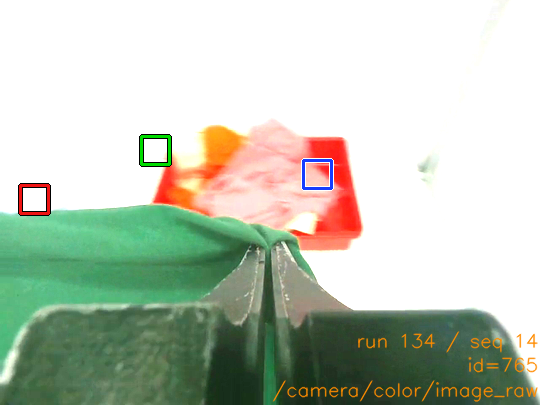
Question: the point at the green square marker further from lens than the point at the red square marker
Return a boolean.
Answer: true

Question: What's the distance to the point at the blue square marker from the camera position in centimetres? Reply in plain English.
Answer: The point at the blue square marker is at a depth of 76.1 cm.

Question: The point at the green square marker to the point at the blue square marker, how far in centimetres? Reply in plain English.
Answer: The point at the green square marker and the point at the blue square marker sit about 43.3 cm from each other.

